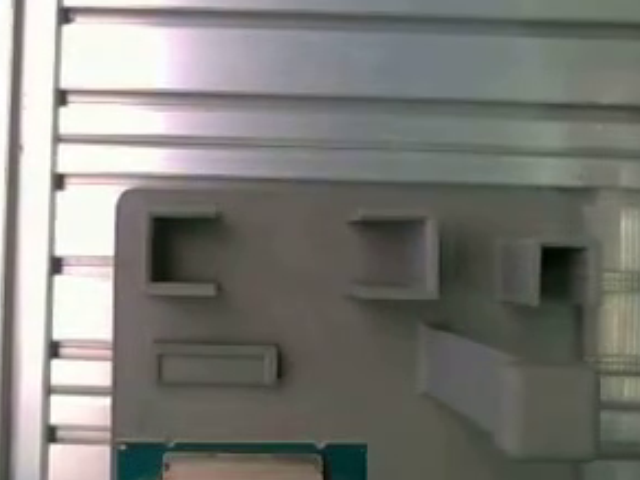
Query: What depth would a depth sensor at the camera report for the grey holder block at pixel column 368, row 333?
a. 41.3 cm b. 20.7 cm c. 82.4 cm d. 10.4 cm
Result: a
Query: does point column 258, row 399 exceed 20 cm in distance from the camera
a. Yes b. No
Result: a
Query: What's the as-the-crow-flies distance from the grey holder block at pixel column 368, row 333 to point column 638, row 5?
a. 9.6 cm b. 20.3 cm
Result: b
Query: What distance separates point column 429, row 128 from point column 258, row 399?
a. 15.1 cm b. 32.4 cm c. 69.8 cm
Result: a
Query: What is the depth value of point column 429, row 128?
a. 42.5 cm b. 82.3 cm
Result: a
